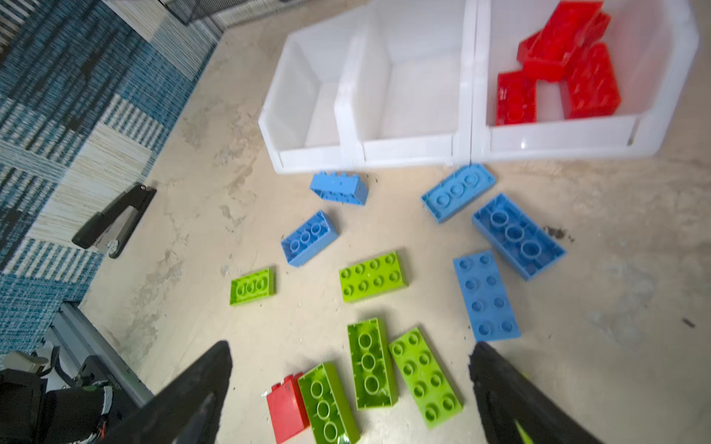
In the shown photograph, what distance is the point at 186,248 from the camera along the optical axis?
1.378 feet

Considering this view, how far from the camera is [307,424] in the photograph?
0.222 metres

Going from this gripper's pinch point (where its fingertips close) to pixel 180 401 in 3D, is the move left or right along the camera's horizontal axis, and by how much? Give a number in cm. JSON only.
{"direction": "left", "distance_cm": 4.6}

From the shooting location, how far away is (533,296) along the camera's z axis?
20.3 centimetres

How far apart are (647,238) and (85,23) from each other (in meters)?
0.908

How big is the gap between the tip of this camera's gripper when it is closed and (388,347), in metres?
0.151

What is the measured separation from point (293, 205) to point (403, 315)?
0.200m

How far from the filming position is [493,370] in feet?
0.267

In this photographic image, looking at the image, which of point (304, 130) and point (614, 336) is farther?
point (304, 130)

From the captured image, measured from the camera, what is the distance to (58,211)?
515 mm

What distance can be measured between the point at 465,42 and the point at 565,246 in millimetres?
182

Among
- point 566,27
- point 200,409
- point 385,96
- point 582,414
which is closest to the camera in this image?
point 200,409

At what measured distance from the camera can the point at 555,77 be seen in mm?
233

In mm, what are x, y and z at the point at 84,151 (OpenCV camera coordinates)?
(-568, -135, 532)

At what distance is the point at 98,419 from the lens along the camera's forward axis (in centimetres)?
34.0

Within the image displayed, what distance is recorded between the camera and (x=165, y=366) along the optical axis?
0.350 m

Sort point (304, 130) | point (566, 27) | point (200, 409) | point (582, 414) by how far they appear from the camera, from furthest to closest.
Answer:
point (304, 130) → point (566, 27) → point (582, 414) → point (200, 409)

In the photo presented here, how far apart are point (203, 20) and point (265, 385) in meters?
0.835

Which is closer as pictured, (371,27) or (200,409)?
(200,409)

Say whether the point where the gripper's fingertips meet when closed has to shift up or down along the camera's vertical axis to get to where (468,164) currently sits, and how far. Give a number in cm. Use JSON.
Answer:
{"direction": "up", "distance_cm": 9.8}

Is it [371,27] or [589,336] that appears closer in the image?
[589,336]

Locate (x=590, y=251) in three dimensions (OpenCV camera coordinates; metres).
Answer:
(0.188, 0.023, 0.197)

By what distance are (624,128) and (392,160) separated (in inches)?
6.85

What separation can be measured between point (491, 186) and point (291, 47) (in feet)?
0.999

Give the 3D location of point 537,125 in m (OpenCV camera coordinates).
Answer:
(0.149, -0.070, 0.200)

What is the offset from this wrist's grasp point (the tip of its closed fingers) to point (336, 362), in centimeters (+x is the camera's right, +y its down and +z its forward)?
(-1.5, 8.5, 15.8)

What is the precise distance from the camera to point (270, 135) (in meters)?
0.317
